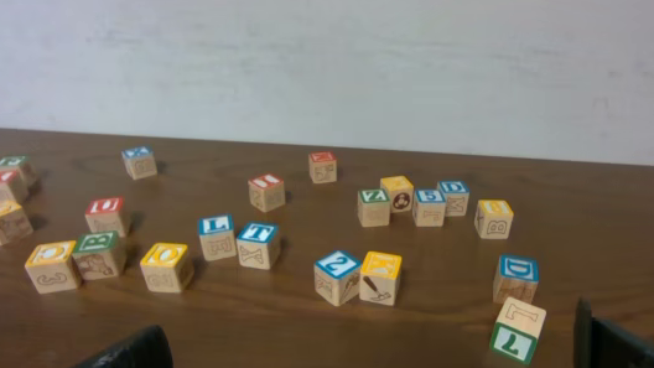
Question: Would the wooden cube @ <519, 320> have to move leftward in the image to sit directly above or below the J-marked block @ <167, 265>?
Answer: Yes.

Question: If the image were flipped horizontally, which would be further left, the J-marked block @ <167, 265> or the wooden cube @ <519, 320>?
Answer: The wooden cube.

